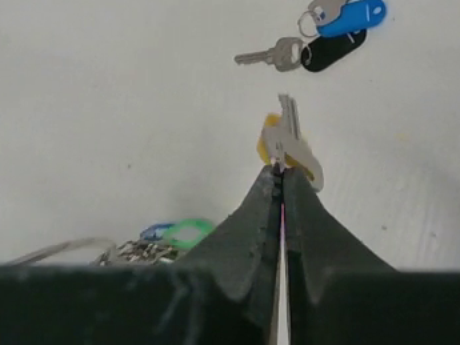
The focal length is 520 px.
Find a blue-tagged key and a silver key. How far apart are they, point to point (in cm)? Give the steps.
Blue-tagged key: pixel (359, 15), depth ≈ 33.9 cm
Silver key: pixel (284, 55), depth ≈ 36.1 cm
Gap across the image ≈ 5.4 cm
Depth gap = 36.1 - 33.9 = 2.2 cm
Total distance = √(gap across the image² + depth gap²) = √(5.4² + 2.2²) = 5.8 cm
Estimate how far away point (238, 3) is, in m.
0.387
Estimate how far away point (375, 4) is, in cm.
33.7
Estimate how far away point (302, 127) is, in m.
0.346
